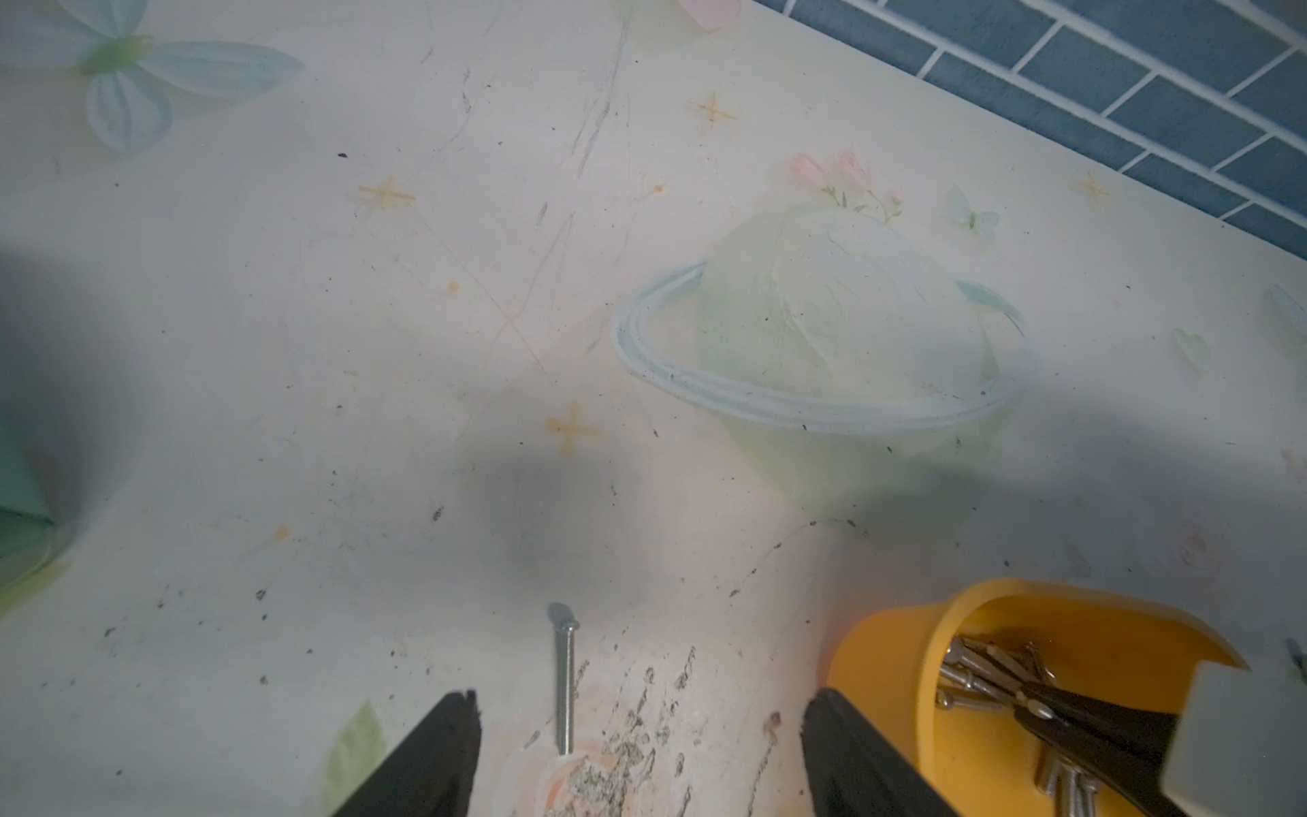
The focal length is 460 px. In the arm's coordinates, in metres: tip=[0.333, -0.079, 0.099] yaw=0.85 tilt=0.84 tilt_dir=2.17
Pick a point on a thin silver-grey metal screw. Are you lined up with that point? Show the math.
Thin silver-grey metal screw: pixel (565, 628)
Spot straight below the gripper: (576, 656)
Offset right in the picture ≈ -0.005 m
Offset up in the picture ≈ 0.009 m
Picture right, in the arm's axes = (cos(yaw), sin(yaw)) = (cos(0.85), sin(0.85)) = (0.660, 0.751)
Picture up, in the arm's axes = (-sin(yaw), cos(yaw)) = (-0.751, 0.660)
Move = offset right * picture right + offset up * picture up = -0.005 * (0.660, 0.751) + 0.009 * (-0.751, 0.660) = (-0.010, 0.002) m
New position = tip + move = (0.333, -0.079) + (-0.010, 0.002) = (0.323, -0.077) m
Length of the move = sqrt((-0.010)^2 + 0.002^2) = 0.010 m
Lined up (within 0.02 m)? 0.010 < 0.02, so yes
